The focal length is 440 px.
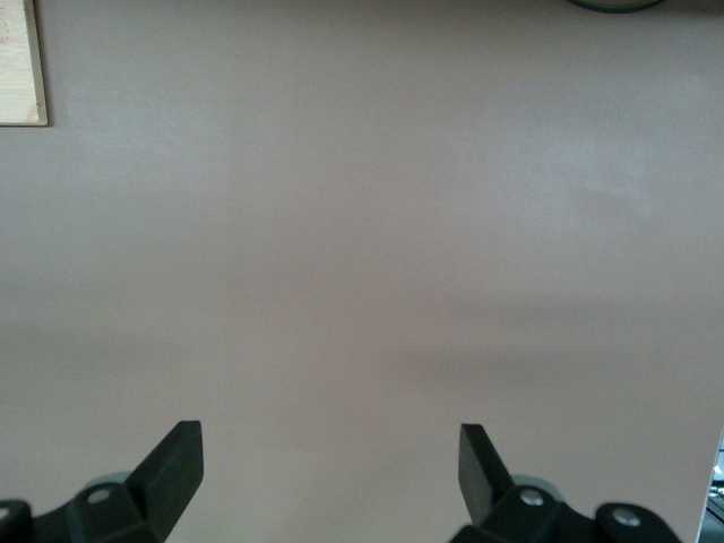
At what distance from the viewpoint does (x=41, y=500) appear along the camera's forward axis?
619mm

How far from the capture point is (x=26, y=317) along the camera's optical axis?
572mm

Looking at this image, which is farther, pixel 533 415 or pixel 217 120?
pixel 533 415

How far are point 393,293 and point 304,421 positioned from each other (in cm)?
22.3

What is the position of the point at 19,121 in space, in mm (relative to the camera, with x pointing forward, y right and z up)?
(519, -412, 181)

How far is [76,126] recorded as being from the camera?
1.756 ft

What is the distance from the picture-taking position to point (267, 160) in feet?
1.827

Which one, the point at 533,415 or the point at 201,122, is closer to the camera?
the point at 201,122

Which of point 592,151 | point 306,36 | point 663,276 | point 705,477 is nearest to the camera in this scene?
point 306,36

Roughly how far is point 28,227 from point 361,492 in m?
0.581

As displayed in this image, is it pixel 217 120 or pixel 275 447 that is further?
pixel 275 447

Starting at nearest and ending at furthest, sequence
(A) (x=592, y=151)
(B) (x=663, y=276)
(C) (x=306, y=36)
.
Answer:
(C) (x=306, y=36)
(A) (x=592, y=151)
(B) (x=663, y=276)

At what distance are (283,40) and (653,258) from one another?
57.8 centimetres

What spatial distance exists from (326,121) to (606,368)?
0.530m

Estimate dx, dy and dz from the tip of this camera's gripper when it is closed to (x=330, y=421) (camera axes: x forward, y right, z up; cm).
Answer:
(46.2, -3.8, -15.2)

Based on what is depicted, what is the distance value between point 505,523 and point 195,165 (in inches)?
21.76

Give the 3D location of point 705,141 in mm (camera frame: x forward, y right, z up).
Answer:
(589, 462, 178)

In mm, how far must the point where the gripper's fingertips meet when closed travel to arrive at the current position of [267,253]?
439

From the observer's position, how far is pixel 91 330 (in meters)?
0.581

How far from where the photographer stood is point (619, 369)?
64.1cm

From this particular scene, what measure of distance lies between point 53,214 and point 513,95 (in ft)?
1.992

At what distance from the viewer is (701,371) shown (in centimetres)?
65.1

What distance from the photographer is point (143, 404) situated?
23.78 inches

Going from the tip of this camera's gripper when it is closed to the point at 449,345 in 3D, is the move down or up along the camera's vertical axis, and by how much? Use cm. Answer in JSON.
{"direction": "down", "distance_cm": 4.2}

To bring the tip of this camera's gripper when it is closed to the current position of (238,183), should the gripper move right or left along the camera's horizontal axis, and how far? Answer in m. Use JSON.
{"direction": "left", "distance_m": 0.151}

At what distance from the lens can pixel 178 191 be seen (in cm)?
55.7

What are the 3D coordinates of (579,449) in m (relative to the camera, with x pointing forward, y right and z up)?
(0.660, 0.327, -0.268)
